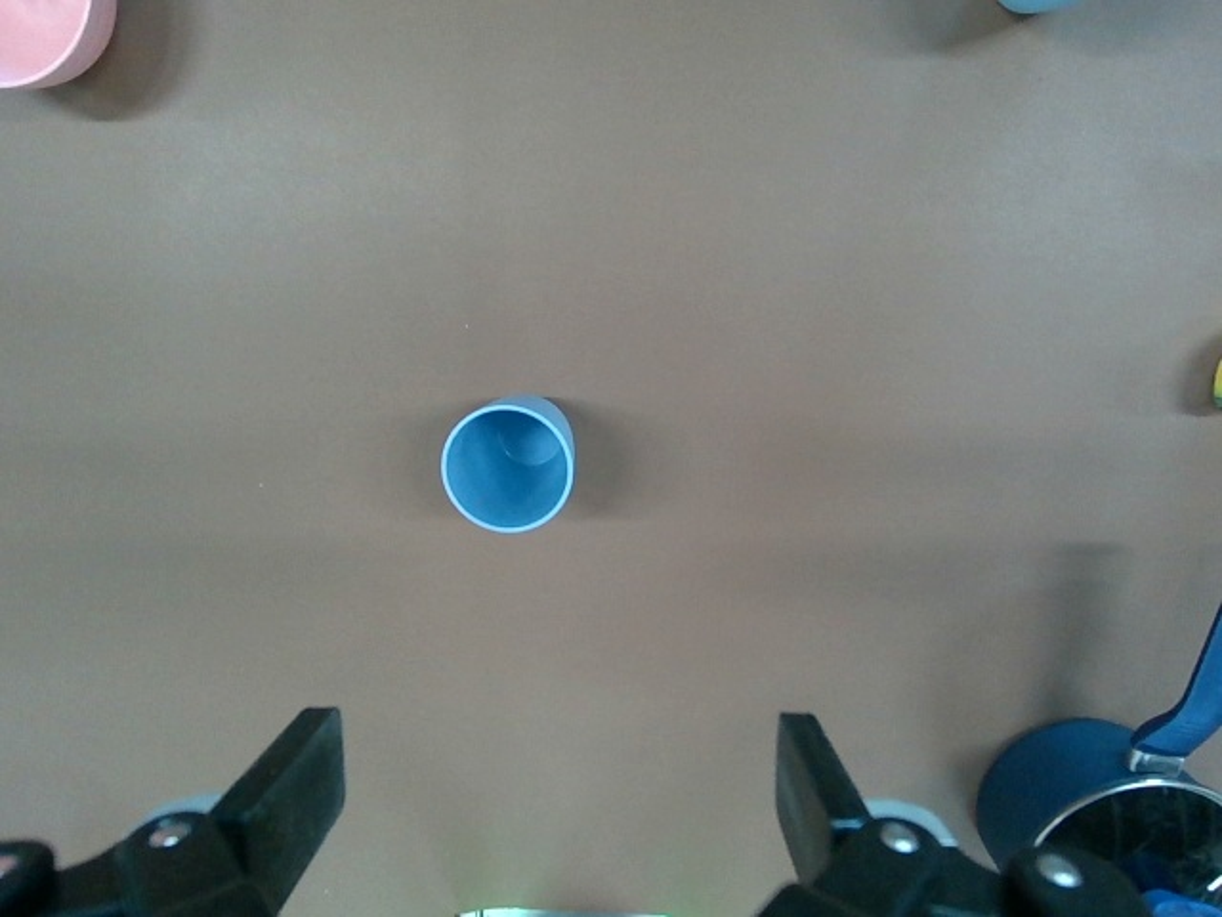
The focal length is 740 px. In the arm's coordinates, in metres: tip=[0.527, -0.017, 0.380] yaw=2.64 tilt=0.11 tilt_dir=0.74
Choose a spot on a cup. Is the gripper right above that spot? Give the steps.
Cup: at (506, 457)
Spot straight below the gripper: (614, 427)
Offset right in the image ~ -0.076 m
Offset up in the image ~ -0.019 m
Image right, in the arm's axes = (cos(yaw), sin(yaw)) = (cos(2.64), sin(2.64)) = (-0.877, 0.481)
Image up, in the arm's axes = (-sin(yaw), cos(yaw)) = (-0.481, -0.877)
Move = offset right * image right + offset up * image up = -0.076 * (-0.877, 0.481) + (-0.019) * (-0.481, -0.877) = (0.076, -0.020) m
New position = tip + move = (0.527, -0.017) + (0.076, -0.020) = (0.603, -0.037) m
Length of the move = sqrt(0.076**2 + (-0.020)**2) = 0.079 m
Lined up (within 0.02 m)? 0.079 >= 0.02, so no
